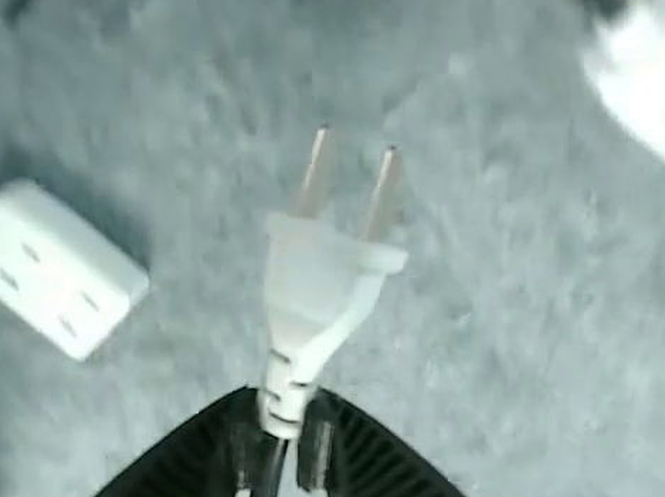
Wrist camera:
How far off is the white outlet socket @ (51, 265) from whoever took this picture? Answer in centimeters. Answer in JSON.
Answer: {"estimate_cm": 19.8}
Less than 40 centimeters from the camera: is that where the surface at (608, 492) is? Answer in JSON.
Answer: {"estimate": true}
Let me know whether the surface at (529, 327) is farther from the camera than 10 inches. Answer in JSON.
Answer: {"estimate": false}
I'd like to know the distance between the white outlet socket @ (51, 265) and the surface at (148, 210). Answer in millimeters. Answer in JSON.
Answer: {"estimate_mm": 35}
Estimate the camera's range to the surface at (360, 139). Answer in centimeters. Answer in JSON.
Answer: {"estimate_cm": 19.0}
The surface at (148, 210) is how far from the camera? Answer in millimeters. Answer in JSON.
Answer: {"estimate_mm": 199}
